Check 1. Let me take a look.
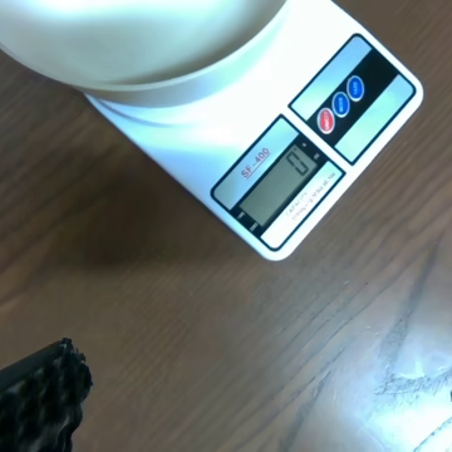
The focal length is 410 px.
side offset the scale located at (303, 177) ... Right 0.018 m.
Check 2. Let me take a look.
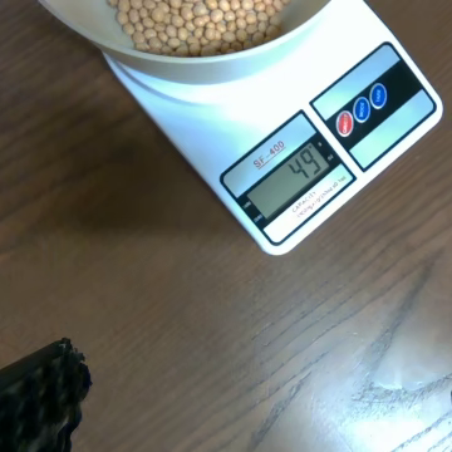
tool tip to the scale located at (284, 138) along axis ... 0.178 m.
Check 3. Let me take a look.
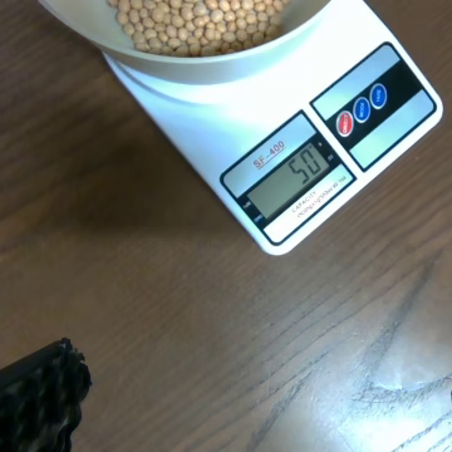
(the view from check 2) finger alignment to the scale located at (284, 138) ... Right 0.006 m; up 0.010 m.
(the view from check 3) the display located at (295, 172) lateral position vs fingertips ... Right 0.013 m.
